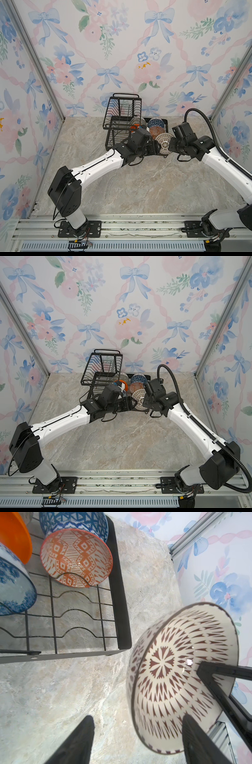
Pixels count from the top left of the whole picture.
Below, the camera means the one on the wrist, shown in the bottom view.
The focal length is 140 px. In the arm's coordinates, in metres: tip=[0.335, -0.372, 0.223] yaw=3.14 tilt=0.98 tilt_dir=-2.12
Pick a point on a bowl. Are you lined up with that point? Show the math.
Bowl: pixel (180, 675)
Spot straight below the gripper: (136, 723)
Error right in the image ≈ 0.074 m
Error up in the image ≈ 0.035 m
Image right, in the arm's axes = (cos(yaw), sin(yaw)) = (cos(3.14), sin(3.14)) = (-1.000, 0.002)
Image up, in the arm's axes = (-sin(yaw), cos(yaw)) = (-0.002, -1.000)
Move = error right × image right + error up × image up = 0.074 × (-1.000, 0.002) + 0.035 × (-0.002, -1.000) = (-0.074, -0.035) m
New position = tip + move = (0.335, -0.372) + (-0.074, -0.035) = (0.261, -0.407) m
Length of the move = √((-0.074)² + (-0.035)²) = 0.082 m
Lined up (within 0.02 m)? 0.082 ≥ 0.02, so no
